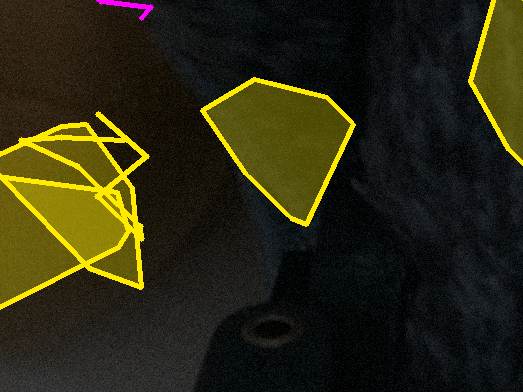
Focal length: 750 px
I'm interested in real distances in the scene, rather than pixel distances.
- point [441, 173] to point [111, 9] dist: 4 cm
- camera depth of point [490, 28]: 7 cm
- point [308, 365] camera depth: 7 cm
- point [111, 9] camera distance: 9 cm
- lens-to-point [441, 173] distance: 7 cm
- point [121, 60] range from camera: 9 cm
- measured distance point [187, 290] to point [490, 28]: 10 cm
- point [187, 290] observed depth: 15 cm
